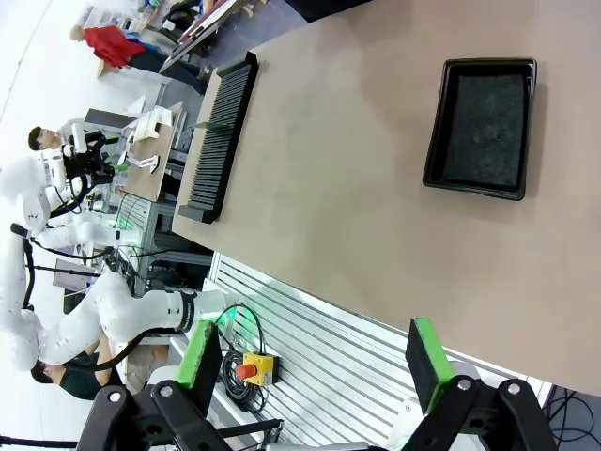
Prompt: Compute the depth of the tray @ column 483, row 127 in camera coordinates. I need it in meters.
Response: 0.380 meters

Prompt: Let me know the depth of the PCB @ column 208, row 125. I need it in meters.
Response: 0.915 meters

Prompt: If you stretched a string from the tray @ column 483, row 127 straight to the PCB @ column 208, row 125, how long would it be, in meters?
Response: 0.752 meters

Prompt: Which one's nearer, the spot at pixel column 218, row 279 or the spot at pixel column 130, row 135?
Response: The spot at pixel column 218, row 279

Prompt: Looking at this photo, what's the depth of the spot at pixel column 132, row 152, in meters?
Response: 2.339 meters

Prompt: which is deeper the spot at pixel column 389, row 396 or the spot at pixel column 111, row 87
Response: The spot at pixel column 111, row 87

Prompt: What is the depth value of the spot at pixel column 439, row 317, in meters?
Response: 0.402 meters

